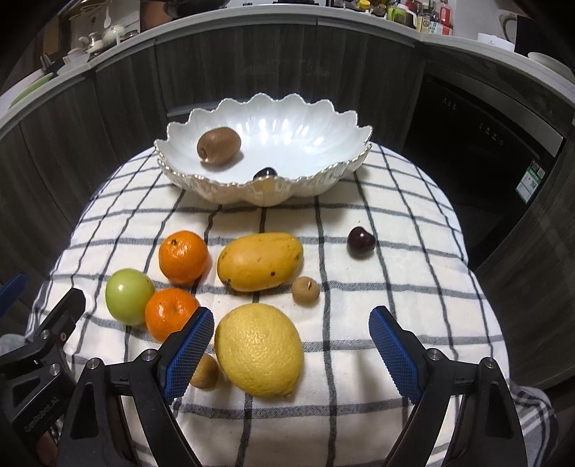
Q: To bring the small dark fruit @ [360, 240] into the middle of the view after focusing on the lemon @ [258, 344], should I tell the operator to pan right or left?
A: Right
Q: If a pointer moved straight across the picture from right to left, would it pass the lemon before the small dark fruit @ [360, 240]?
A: No
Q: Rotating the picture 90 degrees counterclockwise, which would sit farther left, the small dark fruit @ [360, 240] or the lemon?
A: The small dark fruit
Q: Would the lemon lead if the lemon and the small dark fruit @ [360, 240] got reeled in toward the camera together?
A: Yes
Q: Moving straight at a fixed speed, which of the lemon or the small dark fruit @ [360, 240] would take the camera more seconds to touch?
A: The small dark fruit
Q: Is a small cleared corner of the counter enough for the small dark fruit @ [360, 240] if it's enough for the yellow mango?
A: Yes
